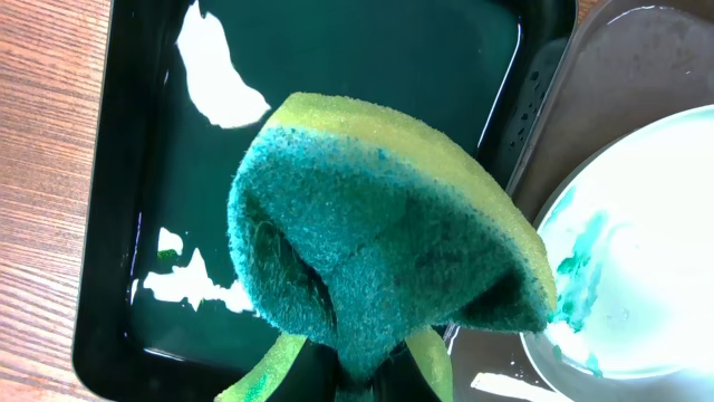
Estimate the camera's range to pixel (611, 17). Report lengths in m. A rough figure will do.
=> 0.18m.
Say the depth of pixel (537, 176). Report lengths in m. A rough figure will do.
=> 0.21m.
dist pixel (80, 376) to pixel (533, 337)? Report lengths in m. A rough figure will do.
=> 0.26m.
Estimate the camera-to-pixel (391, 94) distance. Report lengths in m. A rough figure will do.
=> 0.19m.
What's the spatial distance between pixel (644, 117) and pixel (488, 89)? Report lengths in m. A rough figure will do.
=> 0.09m.
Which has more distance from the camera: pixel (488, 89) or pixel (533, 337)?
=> Pixel (533, 337).
